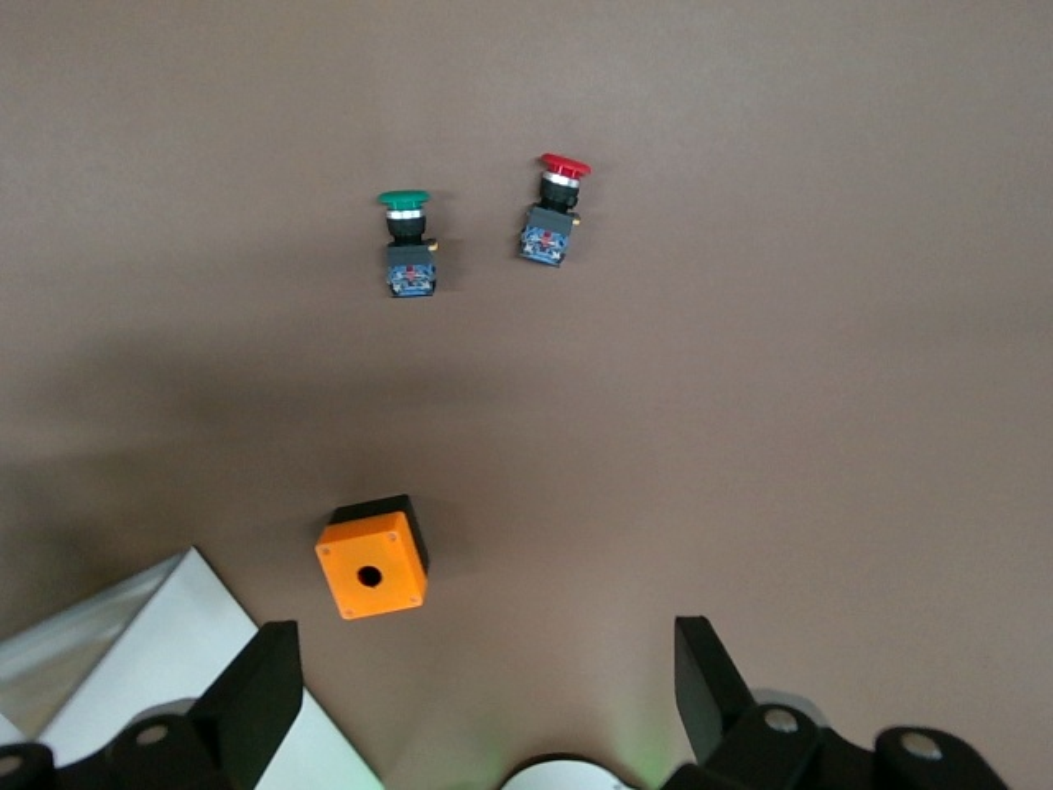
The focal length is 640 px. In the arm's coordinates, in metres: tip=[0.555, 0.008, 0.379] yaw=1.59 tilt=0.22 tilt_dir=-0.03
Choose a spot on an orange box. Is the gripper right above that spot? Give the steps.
Orange box: at (371, 550)
Spot straight below the gripper: (516, 317)
Offset right in the picture ≈ -0.124 m
Offset up in the picture ≈ -0.183 m
Picture right, in the arm's axes = (cos(yaw), sin(yaw)) = (cos(1.59), sin(1.59)) = (-0.019, 1.000)
Picture up, in the arm's axes = (-sin(yaw), cos(yaw)) = (-1.000, -0.019)
Move = offset right · picture right + offset up · picture up = -0.124 · (-0.019, 1.000) + (-0.183) · (-1.000, -0.019) = (0.185, -0.121) m
New position = tip + move = (0.555, 0.008) + (0.185, -0.121) = (0.740, -0.113) m
Length of the move = √(0.185² + (-0.121)²) = 0.221 m
Lined up (within 0.02 m)? 0.221 ≥ 0.02, so no
